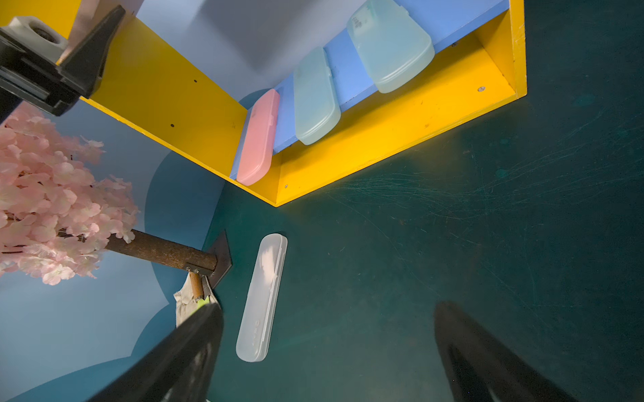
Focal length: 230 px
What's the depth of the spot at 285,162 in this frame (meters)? It's 0.626 meters away.
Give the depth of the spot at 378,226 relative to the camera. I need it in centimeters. Roughly 38.2 centimeters from the viewpoint.
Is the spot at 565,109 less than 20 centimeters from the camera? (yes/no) No.
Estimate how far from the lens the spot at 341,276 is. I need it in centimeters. 38.9 centimeters, roughly.
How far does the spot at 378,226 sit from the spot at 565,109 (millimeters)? 280 millimeters or so.
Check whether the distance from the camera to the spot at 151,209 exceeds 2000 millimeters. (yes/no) No.
